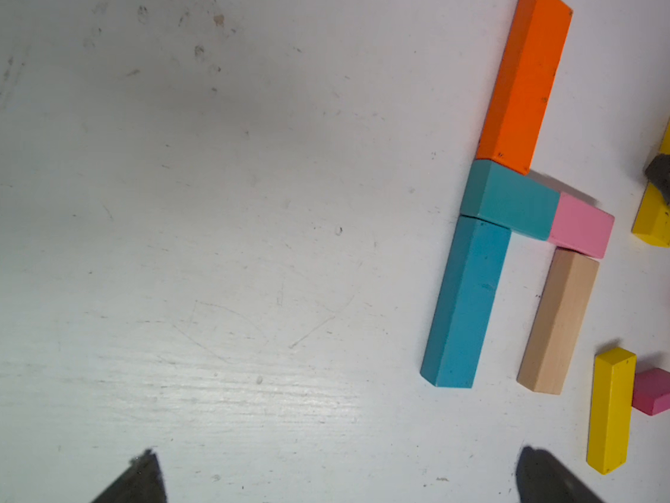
Check the distance from my fingertips to the yellow block near (654, 219). I need it in centimetres. Around 31.1 cm to the yellow block near (654, 219).
